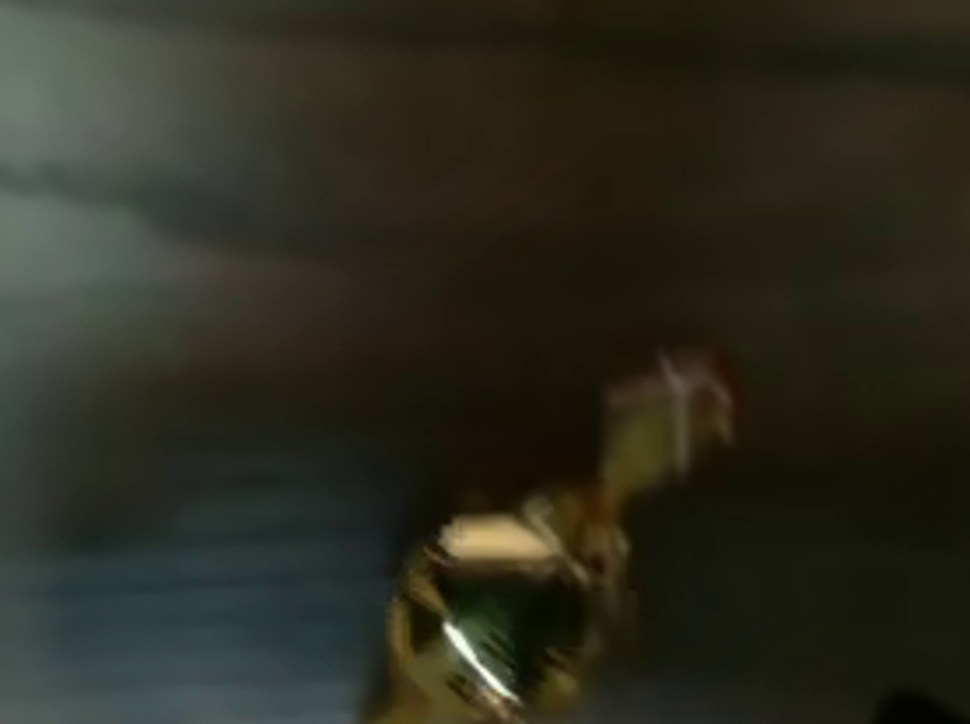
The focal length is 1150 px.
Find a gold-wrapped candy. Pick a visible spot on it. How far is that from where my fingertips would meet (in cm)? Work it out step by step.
Where the fingertips would meet: pixel (399, 688), depth ≈ 9.9 cm
Gold-wrapped candy: pixel (509, 613), depth ≈ 10.9 cm
Ahead = object depth - fingertip depth = 10.9 - 9.9 = 1.0 cm
Right of the fingertips ≈ 1.0 cm
Down from the fingertips ≈ -0.4 cm
Distance = √(ahead² + right² + down²) = √(1.0² + 1.0² + (-0.4)²) = 1.5 cm
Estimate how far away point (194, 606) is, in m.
0.12
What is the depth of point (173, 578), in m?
0.12
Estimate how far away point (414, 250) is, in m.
0.11
